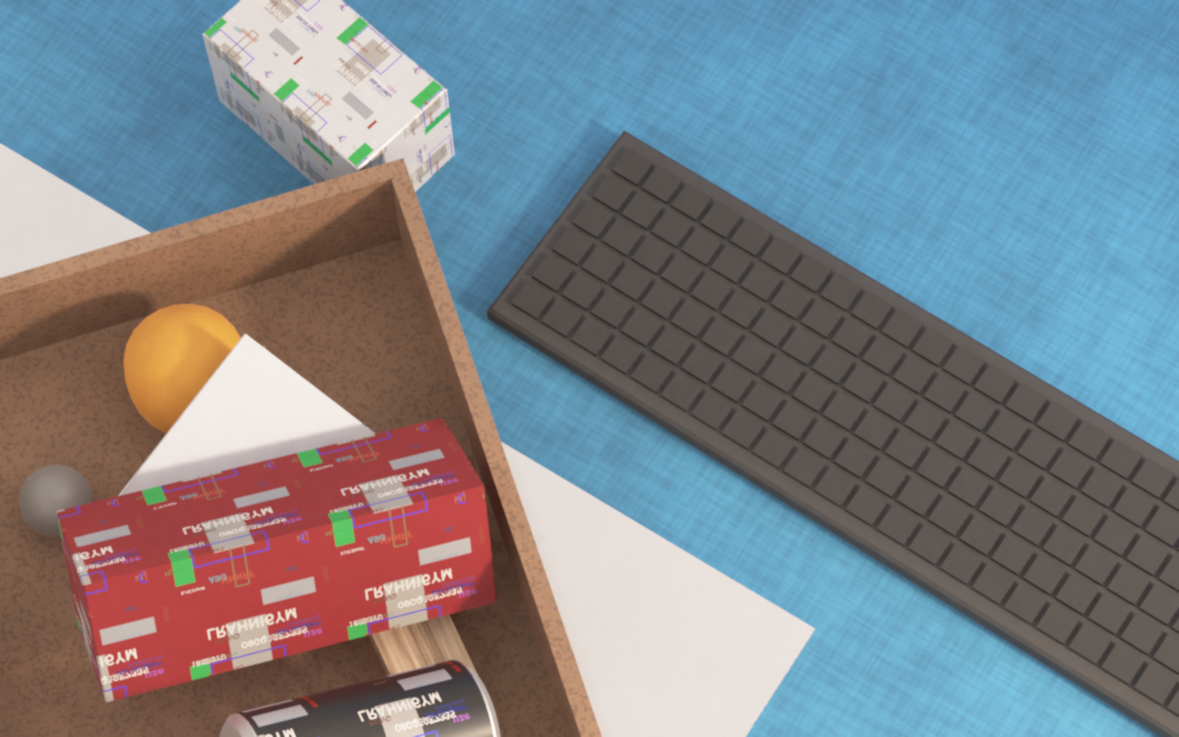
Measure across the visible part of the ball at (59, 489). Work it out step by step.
Physical size ≈ 3.6 cm
Endpoints: (28, 523), (76, 471)
Size in the image = √((76 - 28)² + (523 - 471)²) = 71 px
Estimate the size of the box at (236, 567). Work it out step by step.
Physical size ≈ 20.5 cm
Endpoints: (75, 608), (486, 505)
Size in the image = √((486 - 75)² + (608 - 505)²) = 424 px
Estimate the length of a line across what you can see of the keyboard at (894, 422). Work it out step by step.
Physical size ≈ 13.2 cm
Endpoints: (828, 530), (954, 327)
Size in the image = √((954 - 828)² + (530 - 327)²) = 239 px
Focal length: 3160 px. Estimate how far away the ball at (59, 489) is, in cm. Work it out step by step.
Distance = focal length × physical size / size in the image = 3160 × 3.6 / 71 = 160.2 cm
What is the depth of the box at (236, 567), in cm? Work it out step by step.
Distance = focal length × physical size / size in the image = 3160 × 20.5 / 424 = 152.8 cm
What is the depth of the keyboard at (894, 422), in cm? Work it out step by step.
Distance = focal length × physical size / size in the image = 3160 × 13.2 / 239 = 174.5 cm
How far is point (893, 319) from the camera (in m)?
1.667
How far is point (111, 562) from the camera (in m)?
1.509
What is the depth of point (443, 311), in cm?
160.6
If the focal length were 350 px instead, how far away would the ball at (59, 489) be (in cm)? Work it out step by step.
Distance = focal length × physical size / size in the image = 350 × 3.6 / 71 = 17.7 cm
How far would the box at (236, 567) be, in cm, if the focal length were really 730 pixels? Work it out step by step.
Distance = focal length × physical size / size in the image = 730 × 20.5 / 424 = 35.3 cm
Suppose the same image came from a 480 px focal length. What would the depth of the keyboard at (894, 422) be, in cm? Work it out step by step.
Distance = focal length × physical size / size in the image = 480 × 13.2 / 239 = 26.5 cm
